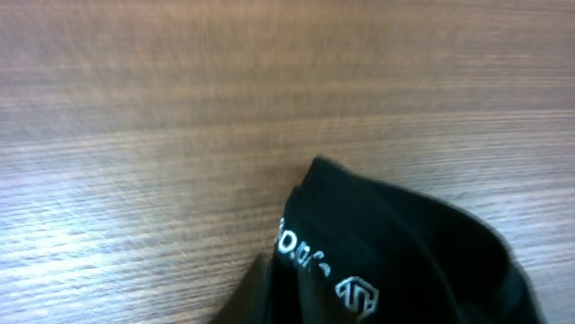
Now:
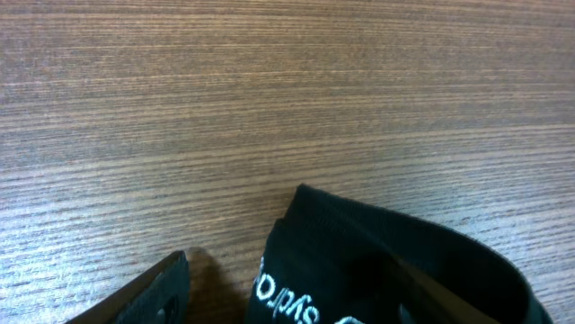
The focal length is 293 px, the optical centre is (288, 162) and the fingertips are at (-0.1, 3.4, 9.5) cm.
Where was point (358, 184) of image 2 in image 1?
[364, 158]
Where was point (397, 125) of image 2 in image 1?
[404, 106]
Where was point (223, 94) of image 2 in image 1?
[244, 75]
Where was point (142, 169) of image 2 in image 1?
[171, 141]
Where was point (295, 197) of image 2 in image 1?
[310, 167]
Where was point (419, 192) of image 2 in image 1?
[421, 168]
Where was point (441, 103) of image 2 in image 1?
[447, 86]
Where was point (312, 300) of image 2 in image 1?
[324, 256]
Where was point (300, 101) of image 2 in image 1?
[314, 83]
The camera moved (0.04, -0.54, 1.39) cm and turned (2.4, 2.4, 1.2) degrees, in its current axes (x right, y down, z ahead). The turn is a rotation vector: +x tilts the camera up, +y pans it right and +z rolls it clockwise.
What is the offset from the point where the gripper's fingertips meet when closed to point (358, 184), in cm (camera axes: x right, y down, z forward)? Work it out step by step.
In image 1: (364, 158)
Lens distortion: small
Without the rotation = (364, 158) rotated by (-2.4, -2.4, -1.2) degrees = (351, 169)
Disparity in y = 169 − 184 = -15 px
Pixels from centre = 169 − 162 = 7 px
Depth = (focal length × move down − pixels from centre × move ahead) ÷ disparity = (293 × (-0.54) − 7 × 1.39) ÷ (-15) = (-158.22 − 9.73) ÷ (-15) = -167.95 ÷ (-15) = 11.2 cm
Right of the camera = (x − centre x) × depth ÷ focal length = (358 − 288) × 11.2 ÷ 293 = 2.7 cm
Down from the camera = (y − centre y) × depth ÷ focal length = (184 − 162) × 11.2 ÷ 293 = 0.8 cm
From the fingertips = (right, down, depth) − fingertips = (2.7, 0.8, 11.2) − (-0.1, 3.4, 9.5) = (2.8, -2.6, 1.7) cm
Is that point where the fingertips would close? no
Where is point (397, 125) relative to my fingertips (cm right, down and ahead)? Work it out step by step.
In image 1: (404, 106)
Lens distortion: small
Without the rotation = (404, 106) rotated by (-2.4, -2.4, -1.2) degrees = (388, 117)
Disparity in x = 388 − 397 = -9 px, too small to triangulate
Depth by eye ≈ 13.4 cm
Right of the camera = (x − centre x) × depth ÷ focal length = (397 − 288) × 13.4 ÷ 293 = 5.0 cm
Down from the camera = (y − centre y) × depth ÷ focal length = (125 − 162) × 13.4 ÷ 293 = -1.7 cm
From the fingertips = (right, down, depth) − fingertips = (5.0, -1.7, 13.4) − (-0.1, 3.4, 9.5) = (5.1, -5.1, 3.9) cm
Is that point where the fingertips would close? no
